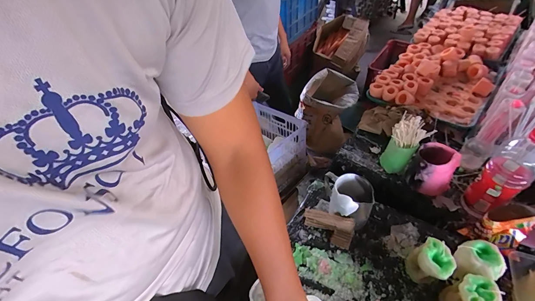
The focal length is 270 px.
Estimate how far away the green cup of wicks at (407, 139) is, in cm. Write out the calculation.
Edges: (422, 119), (381, 166)
Actual span ≈ 16.2 cm
Apparent span = √((422 − 381)² + (166 − 119)²) = 62 px
Distance = focal length × actual span ÷ apparent span = 270 × 16.2 ÷ 62 = 70.5 cm
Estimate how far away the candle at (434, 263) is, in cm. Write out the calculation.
Edges: (405, 262), (456, 262)
Actual span ≈ 10.2 cm
Apparent span = 456 − 405 = 51 px
Distance = focal length × actual span ÷ apparent span = 270 × 10.2 ÷ 51 = 54.0 cm
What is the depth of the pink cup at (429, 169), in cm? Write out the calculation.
Edges: (444, 144), (420, 193)
Actual span ≈ 13.6 cm
Apparent span = √((444 − 420)² + (193 − 144)²) = 55 px
Distance = focal length × actual span ÷ apparent span = 270 × 13.6 ÷ 55 = 66.8 cm
